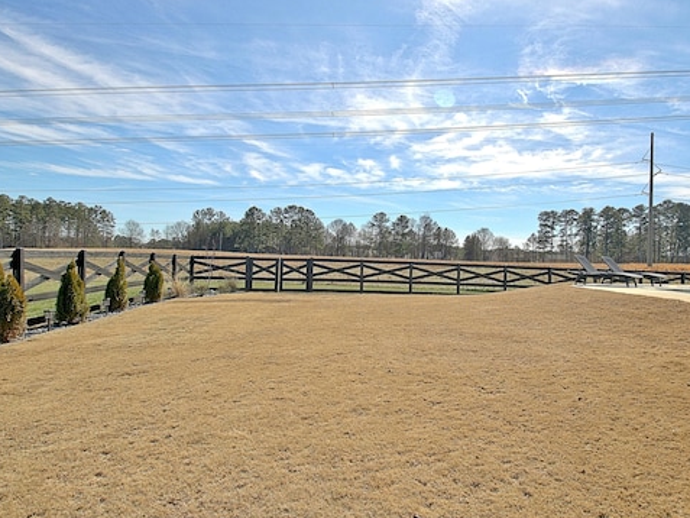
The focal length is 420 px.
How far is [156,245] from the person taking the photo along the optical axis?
51751 mm

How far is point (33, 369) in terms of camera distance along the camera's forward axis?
5391 millimetres

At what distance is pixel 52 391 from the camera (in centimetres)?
455

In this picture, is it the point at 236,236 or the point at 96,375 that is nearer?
the point at 96,375

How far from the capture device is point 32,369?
539 centimetres

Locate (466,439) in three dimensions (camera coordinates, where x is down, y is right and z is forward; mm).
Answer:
(1404, 954, 3209)

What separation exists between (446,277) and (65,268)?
13048mm

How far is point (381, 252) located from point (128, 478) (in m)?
49.7

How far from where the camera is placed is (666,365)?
4407 millimetres

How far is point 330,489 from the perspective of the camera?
2634mm

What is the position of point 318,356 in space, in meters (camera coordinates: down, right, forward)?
(1.30, -0.33, 5.63)

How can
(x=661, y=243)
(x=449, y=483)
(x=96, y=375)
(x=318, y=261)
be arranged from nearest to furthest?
1. (x=449, y=483)
2. (x=96, y=375)
3. (x=318, y=261)
4. (x=661, y=243)

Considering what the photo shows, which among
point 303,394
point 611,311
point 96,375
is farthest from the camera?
point 611,311

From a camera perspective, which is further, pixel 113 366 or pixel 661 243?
pixel 661 243

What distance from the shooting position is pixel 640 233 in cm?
4504

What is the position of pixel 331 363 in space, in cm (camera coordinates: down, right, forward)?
(131, -14, 528)

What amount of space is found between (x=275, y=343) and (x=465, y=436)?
3.75 metres

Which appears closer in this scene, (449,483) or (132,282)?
(449,483)

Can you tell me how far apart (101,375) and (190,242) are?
52428mm

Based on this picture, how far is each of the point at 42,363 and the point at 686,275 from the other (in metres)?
21.7

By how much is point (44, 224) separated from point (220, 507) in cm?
5157

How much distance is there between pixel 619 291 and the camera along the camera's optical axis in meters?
8.98

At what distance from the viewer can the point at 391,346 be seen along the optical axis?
6.02m
